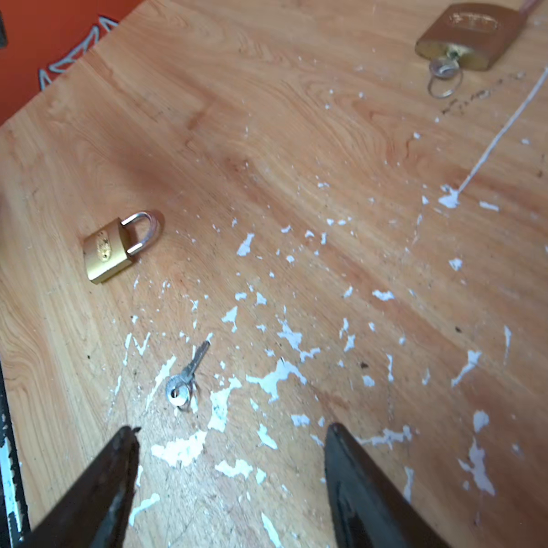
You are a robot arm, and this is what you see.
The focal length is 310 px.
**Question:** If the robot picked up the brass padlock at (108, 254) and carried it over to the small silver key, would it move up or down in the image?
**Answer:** down

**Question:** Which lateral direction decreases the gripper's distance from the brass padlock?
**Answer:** left

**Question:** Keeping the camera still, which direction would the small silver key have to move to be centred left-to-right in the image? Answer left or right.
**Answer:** right

